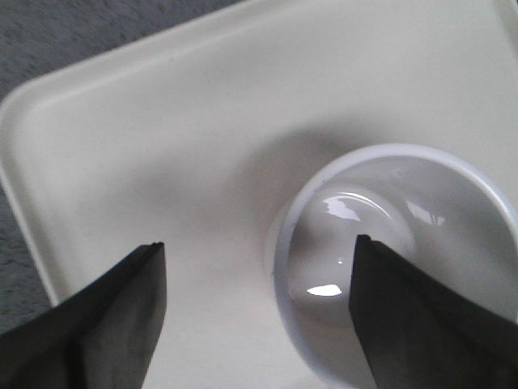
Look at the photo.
how much the gripper must go left-right, up-down and front-back for touching the plate near (163, 137)? Use a full sentence.
The arm brings its fingertips to the plate near (163, 137) by translating the gripper 5.2 cm to the left, 1.5 cm up and 11.9 cm forward.

